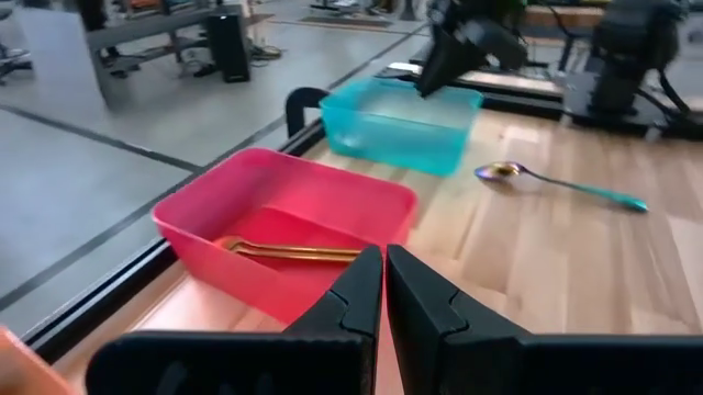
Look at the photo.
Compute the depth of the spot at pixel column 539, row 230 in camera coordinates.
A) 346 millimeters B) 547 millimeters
A)
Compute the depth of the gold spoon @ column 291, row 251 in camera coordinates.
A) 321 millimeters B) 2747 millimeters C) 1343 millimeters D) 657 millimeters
A)
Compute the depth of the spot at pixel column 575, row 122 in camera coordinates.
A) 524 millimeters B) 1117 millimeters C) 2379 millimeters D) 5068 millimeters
A)
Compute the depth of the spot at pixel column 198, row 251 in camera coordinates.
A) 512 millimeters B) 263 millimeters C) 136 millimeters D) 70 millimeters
B)
